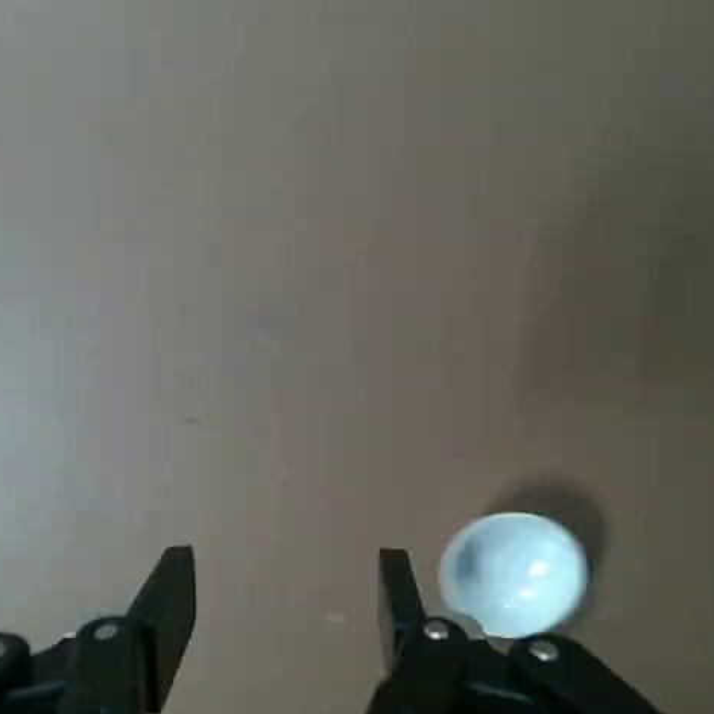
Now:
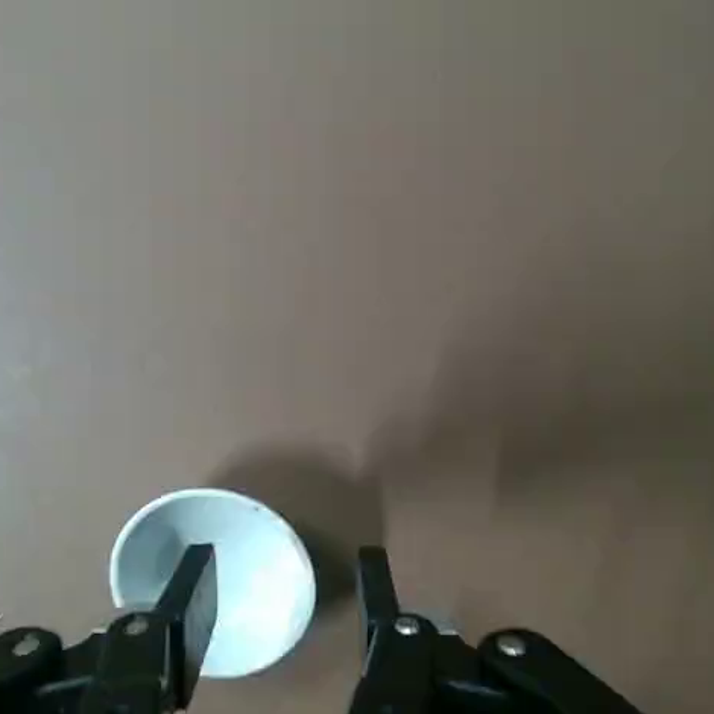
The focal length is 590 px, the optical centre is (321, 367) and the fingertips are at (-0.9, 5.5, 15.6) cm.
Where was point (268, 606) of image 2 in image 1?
[555, 585]
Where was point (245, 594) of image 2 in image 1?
[536, 579]
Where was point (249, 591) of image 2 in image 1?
[535, 579]
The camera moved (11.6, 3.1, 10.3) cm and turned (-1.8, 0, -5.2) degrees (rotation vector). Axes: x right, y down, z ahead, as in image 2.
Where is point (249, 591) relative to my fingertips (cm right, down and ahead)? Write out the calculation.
Match in image 1: (535, 579)
Lens distortion: small
Corrected for the turn = (535, 579) rotated by (1.8, 0, 5.2) degrees = (514, 577)
Parallax in x = 514 − 249 = 265 px
Pixels from centre = 514 − 321 = 193 px
Depth = (focal length × move right − pixels from centre × move ahead) ÷ parallax = (590 × 11.6 − 193 × 10.3) ÷ 265 = (6844 − 1987.9) ÷ 265 = 4856.1 ÷ 265 = 18.3 cm
Right of the camera = (x − centre x) × depth ÷ focal length = (249 − 321) × 18.3 ÷ 590 = -2.2 cm
Down from the camera = (y − centre y) × depth ÷ focal length = (591 − 367) × 18.3 ÷ 590 = 6.9 cm
Offset = (right, down, depth) − fingertips = (-2.2, 6.9, 18.3) − (-0.9, 5.5, 15.6) = (-1.3, 1.4, 2.7) cm
Would closing now pinch that exact spot? no
